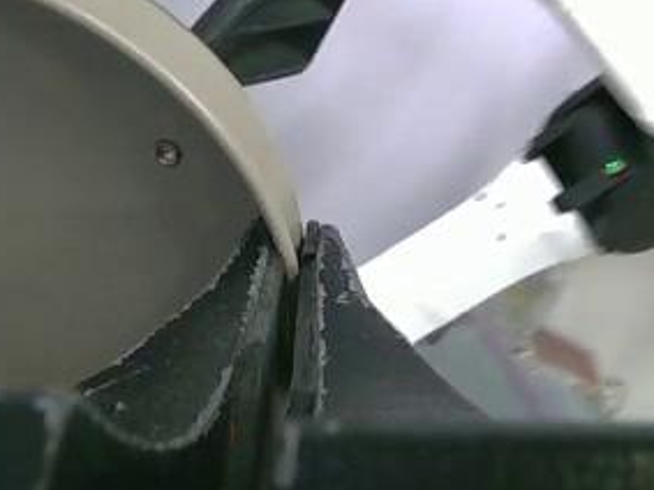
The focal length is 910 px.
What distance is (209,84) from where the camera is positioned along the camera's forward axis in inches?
4.95

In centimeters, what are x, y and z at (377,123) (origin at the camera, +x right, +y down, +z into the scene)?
(4.9, -11.9, 87.4)

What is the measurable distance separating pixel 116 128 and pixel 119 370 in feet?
0.220

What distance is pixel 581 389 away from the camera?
42.80 inches

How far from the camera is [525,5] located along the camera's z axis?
804 millimetres

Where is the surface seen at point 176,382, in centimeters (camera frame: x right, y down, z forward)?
(-1.3, 1.2, 8.4)

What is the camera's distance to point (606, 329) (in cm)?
113.0

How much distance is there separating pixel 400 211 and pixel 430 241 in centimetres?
35.7

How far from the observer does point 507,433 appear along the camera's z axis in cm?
3.4

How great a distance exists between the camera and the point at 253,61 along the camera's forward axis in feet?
0.957

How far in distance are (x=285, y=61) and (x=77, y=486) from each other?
0.901 feet

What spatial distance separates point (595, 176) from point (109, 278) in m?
0.419

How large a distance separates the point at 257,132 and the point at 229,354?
0.160 ft

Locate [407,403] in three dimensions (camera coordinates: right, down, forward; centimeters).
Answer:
(0.3, 0.6, 3.4)

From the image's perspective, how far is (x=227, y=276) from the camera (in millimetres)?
117

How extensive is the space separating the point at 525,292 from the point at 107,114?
3.166 ft

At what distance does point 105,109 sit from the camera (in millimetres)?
143

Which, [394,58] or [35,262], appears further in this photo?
[394,58]

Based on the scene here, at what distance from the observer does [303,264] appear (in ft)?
0.413
